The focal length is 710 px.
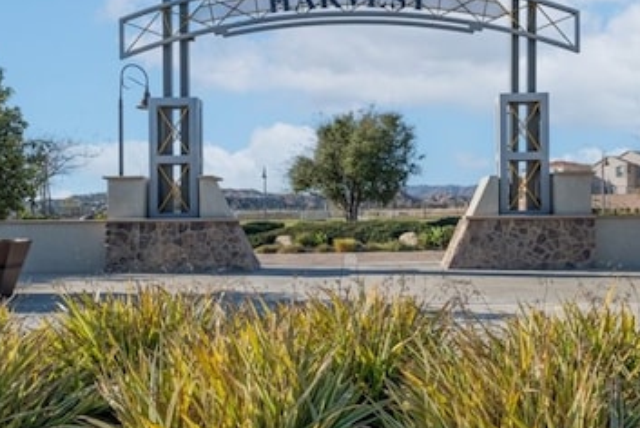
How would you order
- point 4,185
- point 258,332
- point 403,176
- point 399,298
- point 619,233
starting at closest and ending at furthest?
point 258,332 → point 399,298 → point 4,185 → point 619,233 → point 403,176

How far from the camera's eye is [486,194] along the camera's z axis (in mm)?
13170

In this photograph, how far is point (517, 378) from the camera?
8.83 ft

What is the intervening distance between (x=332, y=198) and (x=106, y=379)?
26.3 m

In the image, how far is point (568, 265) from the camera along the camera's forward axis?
1288 cm

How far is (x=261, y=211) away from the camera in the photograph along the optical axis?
43556 millimetres

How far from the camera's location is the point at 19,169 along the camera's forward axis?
9.45 m

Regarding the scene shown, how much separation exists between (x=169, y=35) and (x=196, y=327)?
1082 centimetres

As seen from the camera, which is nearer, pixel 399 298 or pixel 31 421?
pixel 31 421

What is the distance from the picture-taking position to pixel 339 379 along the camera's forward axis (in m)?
3.02

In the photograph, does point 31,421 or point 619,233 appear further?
point 619,233

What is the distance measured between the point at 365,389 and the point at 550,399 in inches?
34.1

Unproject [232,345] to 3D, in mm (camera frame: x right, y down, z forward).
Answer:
(-386, 590, 3184)

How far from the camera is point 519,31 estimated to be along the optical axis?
12803mm

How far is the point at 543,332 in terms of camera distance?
3324 mm

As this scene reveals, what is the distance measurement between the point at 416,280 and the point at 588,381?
7.97 m

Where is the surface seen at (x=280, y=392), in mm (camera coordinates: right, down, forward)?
(-154, 704, 2785)

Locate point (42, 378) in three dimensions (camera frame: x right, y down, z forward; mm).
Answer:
(-1248, 743, 3253)

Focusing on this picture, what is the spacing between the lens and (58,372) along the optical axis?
3.60m

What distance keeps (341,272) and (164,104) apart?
464 cm

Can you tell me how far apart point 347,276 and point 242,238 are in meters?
2.84

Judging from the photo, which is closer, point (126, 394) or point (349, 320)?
point (126, 394)

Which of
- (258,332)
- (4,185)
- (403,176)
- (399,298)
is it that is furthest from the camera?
(403,176)
